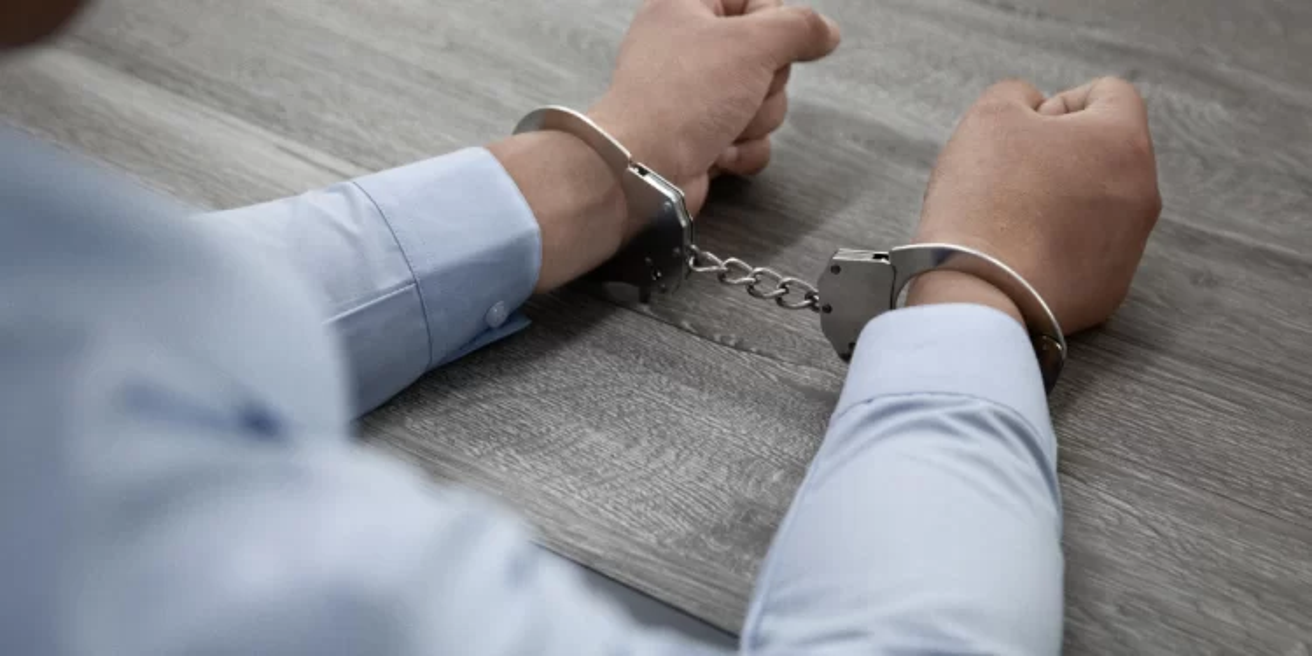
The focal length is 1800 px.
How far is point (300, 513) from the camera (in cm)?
43.4
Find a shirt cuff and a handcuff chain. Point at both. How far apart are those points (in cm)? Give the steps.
Shirt cuff: at (462, 245), depth ≈ 65.3 cm
Handcuff chain: at (758, 280), depth ≈ 70.1 cm
Offset across the image ≈ 11.1 cm
Depth offset = 70.1 − 65.3 = 4.8 cm
Distance = √(offset across the image² + depth offset²) = √(11.1² + 4.8²) = 12.1 cm
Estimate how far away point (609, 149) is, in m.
0.695
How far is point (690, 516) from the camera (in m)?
0.612
